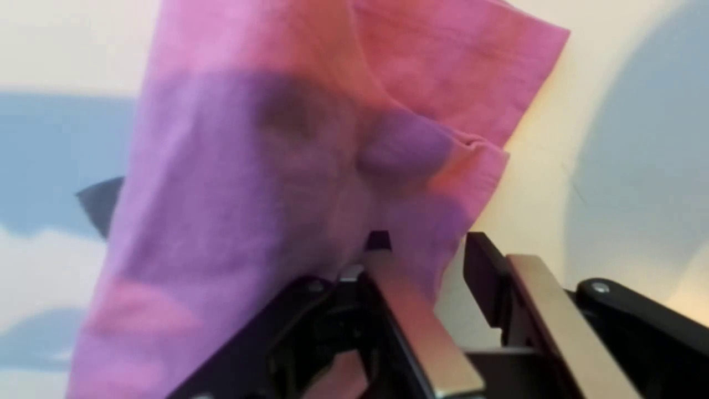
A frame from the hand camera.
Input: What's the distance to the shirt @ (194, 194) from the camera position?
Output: 11.0 centimeters.
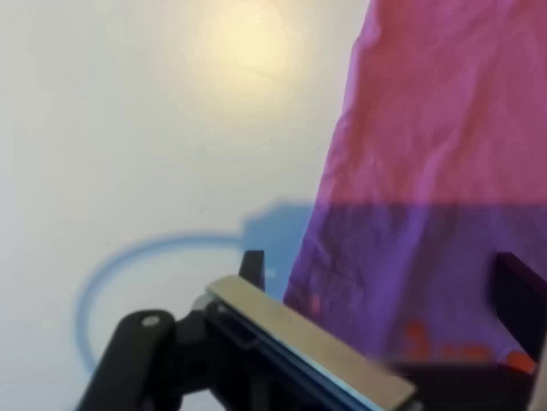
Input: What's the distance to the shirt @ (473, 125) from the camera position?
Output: 21.1 centimeters.
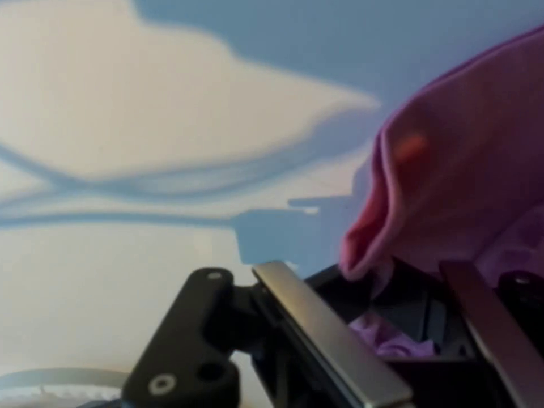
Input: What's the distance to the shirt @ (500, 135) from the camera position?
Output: 13.5 centimeters.
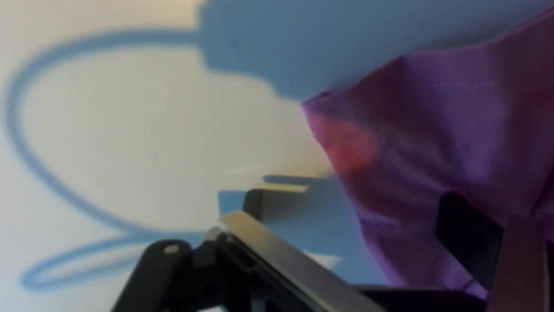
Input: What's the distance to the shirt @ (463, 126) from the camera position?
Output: 13.4 centimeters.
